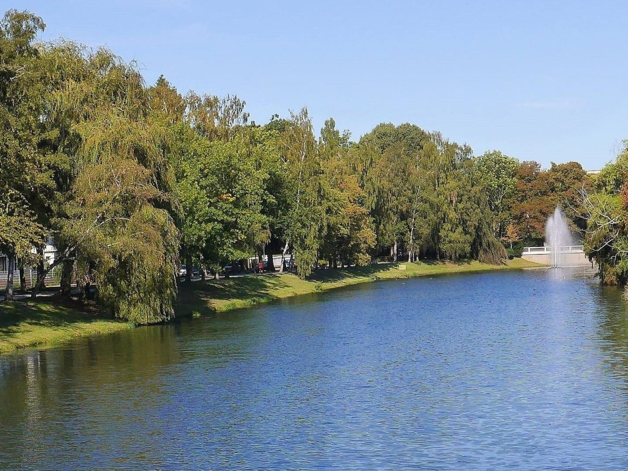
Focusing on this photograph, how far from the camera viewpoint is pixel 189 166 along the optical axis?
6654cm

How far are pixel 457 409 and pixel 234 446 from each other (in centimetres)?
649

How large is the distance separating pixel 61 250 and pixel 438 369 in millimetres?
24505

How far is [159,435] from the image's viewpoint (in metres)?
25.8

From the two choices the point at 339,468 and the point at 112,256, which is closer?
the point at 339,468

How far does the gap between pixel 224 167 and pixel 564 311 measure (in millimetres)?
22927

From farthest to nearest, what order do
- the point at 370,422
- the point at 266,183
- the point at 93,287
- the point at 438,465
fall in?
the point at 266,183 > the point at 93,287 > the point at 370,422 > the point at 438,465

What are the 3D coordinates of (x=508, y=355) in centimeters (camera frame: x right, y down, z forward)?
(694, 429, 3959)

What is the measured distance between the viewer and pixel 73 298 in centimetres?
5865

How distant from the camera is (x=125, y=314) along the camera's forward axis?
177 ft

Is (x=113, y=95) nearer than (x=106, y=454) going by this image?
No

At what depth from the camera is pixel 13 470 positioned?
22279mm

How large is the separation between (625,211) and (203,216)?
2382 centimetres

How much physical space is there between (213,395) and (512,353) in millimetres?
12947

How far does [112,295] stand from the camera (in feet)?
175

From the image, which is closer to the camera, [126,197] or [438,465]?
[438,465]

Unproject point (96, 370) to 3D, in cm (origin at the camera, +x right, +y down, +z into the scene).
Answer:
(-723, 453, 3815)

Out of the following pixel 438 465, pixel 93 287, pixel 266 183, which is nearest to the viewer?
pixel 438 465

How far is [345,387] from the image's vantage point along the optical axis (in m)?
33.0

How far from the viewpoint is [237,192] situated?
231 feet

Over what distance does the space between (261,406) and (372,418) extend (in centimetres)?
371

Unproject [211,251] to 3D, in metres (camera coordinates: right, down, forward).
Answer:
(-5.95, 0.96, 66.38)

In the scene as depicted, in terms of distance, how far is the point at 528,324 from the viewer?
52.3m
